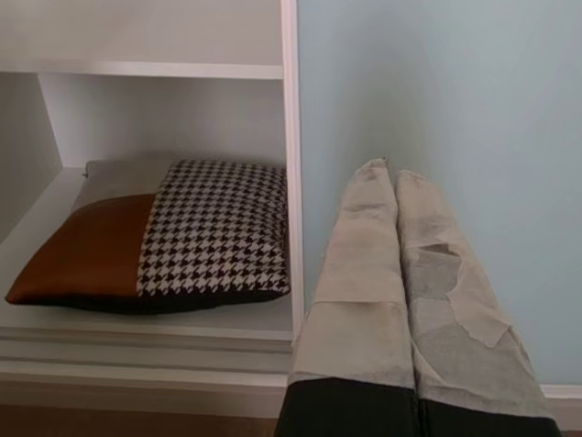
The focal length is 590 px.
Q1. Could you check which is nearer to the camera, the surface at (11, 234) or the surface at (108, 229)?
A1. surface at (108, 229)

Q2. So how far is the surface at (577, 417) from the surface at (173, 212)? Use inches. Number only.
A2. 28.9

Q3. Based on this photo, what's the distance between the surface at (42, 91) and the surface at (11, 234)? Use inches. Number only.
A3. 12.3

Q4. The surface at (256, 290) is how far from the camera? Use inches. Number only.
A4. 36.6

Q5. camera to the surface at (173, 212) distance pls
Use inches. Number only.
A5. 40.7

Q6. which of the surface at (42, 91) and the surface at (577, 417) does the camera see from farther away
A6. surface at (42, 91)

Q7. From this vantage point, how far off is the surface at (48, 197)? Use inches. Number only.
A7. 51.0

